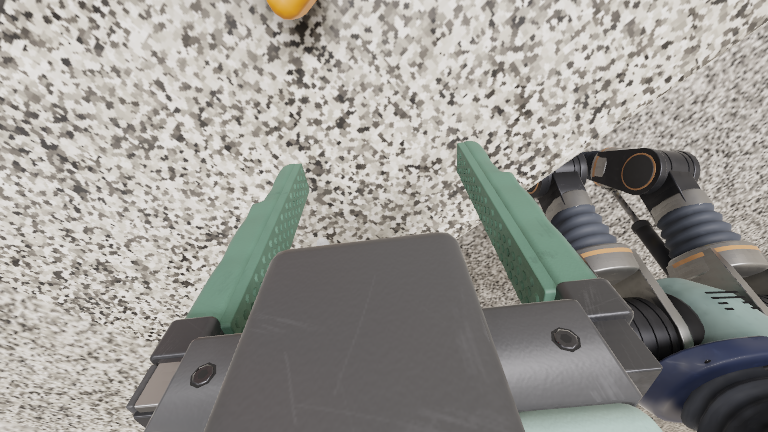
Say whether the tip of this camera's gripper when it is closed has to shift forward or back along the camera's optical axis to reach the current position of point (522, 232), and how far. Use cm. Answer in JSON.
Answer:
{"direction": "back", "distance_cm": 7.0}

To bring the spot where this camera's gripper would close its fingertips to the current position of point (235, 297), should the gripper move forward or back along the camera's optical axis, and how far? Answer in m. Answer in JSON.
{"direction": "back", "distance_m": 0.077}

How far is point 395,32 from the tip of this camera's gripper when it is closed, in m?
0.099

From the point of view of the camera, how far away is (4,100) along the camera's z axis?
20.9cm

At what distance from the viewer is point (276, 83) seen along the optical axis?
0.213 m

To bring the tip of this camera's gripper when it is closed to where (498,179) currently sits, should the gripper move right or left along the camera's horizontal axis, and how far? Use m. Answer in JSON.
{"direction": "right", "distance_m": 0.047}

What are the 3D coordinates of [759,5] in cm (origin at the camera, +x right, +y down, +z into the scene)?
(24.7, -13.9, 20.5)

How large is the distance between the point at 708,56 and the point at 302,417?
33.4 centimetres

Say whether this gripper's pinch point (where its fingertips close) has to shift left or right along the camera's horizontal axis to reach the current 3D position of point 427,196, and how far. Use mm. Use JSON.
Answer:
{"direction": "right", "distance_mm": 40}

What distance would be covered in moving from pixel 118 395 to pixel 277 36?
513 mm

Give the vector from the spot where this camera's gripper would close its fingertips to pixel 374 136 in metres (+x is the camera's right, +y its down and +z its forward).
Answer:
(-0.005, -0.035, 0.073)

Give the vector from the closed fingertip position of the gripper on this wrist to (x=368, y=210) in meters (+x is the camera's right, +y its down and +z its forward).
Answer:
(-0.012, 0.021, 0.111)

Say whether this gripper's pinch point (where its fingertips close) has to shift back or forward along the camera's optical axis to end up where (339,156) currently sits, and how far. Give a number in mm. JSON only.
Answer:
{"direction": "forward", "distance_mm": 80}

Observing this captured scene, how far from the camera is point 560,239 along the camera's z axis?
0.091 m

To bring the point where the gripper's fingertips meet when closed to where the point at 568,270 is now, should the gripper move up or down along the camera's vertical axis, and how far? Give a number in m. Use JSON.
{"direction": "down", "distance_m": 0.040}

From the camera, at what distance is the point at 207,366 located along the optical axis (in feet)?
0.197

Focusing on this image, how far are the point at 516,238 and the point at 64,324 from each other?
468 millimetres

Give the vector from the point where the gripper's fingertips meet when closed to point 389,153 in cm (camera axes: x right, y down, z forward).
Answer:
(0.6, -2.4, 8.1)

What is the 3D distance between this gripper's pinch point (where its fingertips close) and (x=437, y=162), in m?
0.101

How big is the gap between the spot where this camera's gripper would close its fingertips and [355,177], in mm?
94
